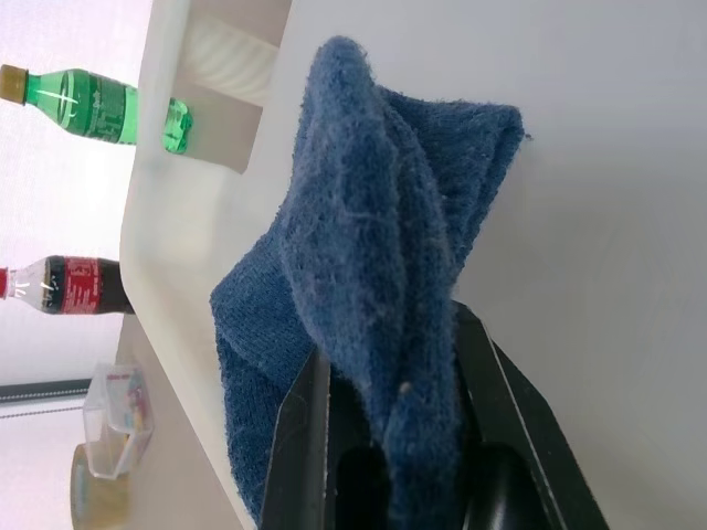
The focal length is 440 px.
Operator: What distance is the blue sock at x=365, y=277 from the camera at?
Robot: Somewhere near 2.3 inches.
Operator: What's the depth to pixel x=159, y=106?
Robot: About 8.9 inches.
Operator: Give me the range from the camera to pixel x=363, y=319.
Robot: That's 2.3 inches.
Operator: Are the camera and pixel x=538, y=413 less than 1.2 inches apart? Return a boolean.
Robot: False
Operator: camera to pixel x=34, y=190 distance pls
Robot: It's roughly 25.0 inches from the lens.
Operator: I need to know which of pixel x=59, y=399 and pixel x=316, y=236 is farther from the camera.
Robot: Pixel x=59, y=399 is further.
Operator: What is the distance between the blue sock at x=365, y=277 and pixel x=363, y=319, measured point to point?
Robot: I get 0.2 inches.
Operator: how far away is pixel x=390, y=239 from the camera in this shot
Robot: Looks like 2.4 inches.
